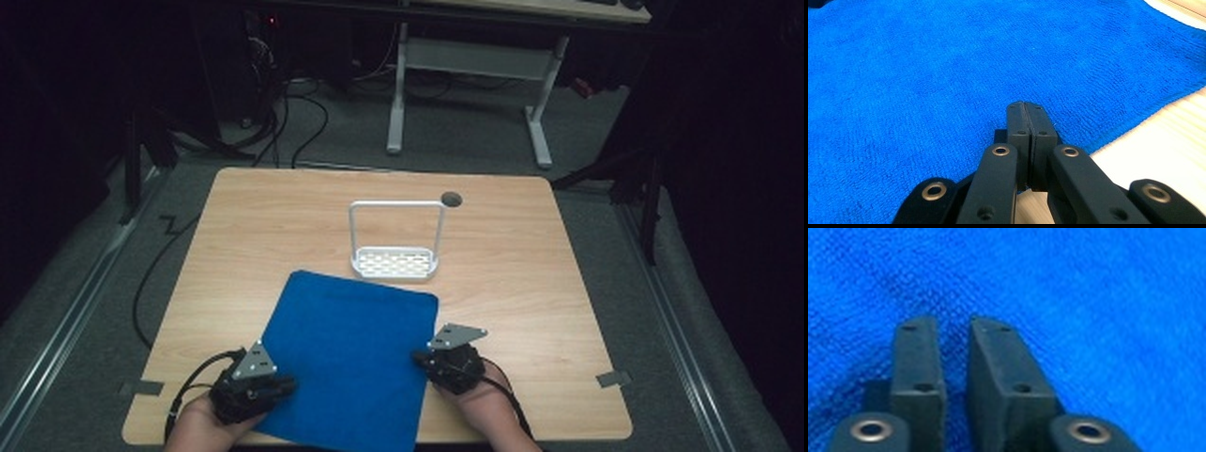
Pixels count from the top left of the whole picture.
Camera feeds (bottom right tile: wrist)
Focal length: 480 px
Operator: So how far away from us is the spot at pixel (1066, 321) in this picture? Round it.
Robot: 6 in
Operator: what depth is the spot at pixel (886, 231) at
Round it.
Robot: 6 in
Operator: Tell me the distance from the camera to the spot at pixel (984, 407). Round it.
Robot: 4 in
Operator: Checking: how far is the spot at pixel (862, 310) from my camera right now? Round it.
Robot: 5 in
